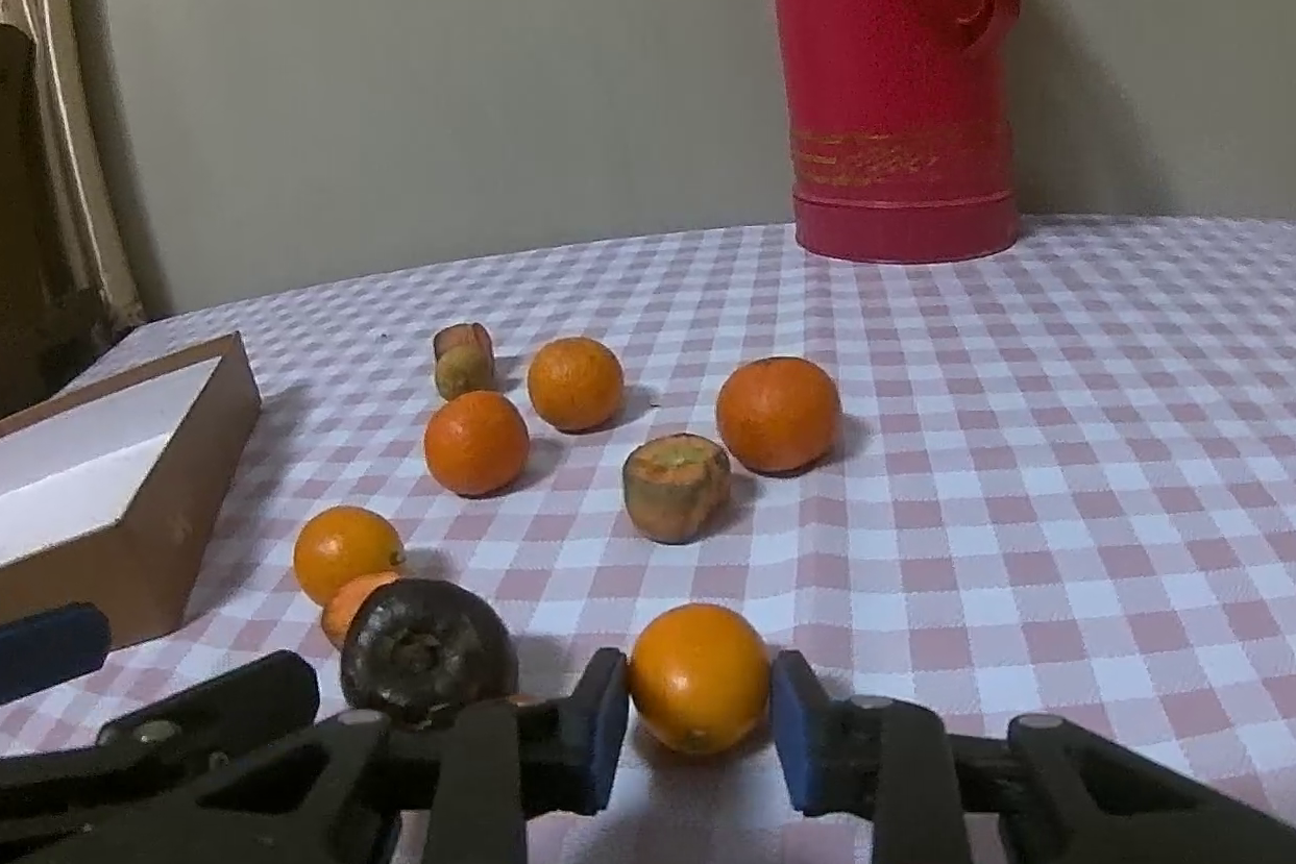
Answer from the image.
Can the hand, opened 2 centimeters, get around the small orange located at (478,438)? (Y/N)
N
